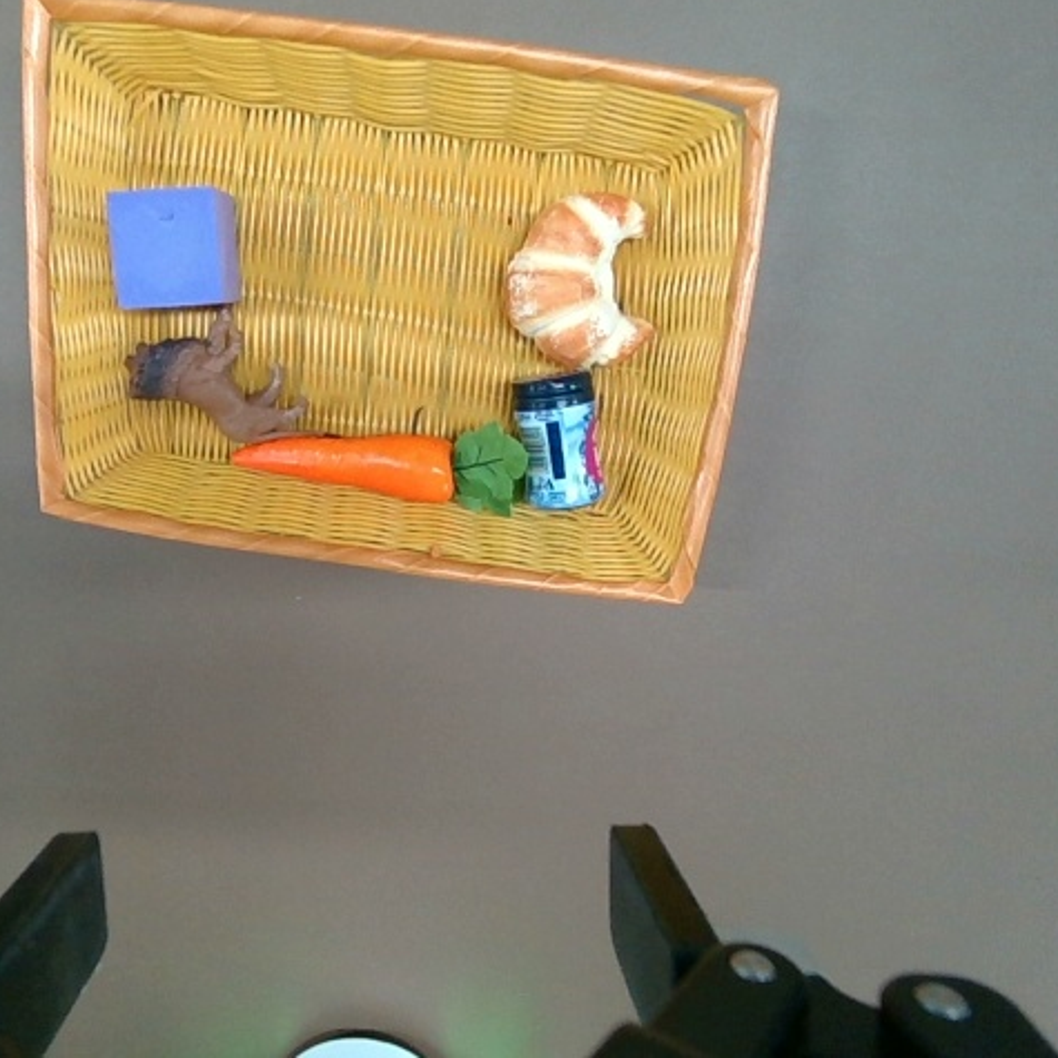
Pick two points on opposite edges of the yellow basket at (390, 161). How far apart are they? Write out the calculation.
Physical span: about 39.2 cm
Edges: (29, 255), (743, 344)
Span in pixels = sqrt((743 - 29)^2 + (344 - 255)^2) = 720 px
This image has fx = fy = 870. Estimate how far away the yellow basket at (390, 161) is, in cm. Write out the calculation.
Distance = focal length * physical span / span in pixels = 870 * 39.2 / 720 = 47.4 cm
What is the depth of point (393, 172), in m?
0.514
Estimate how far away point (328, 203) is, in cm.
51.9
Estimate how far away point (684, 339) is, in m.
0.503
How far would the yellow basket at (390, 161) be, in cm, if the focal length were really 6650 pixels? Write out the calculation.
Distance = focal length * physical span / span in pixels = 6650 * 39.2 / 720 = 362.1 cm
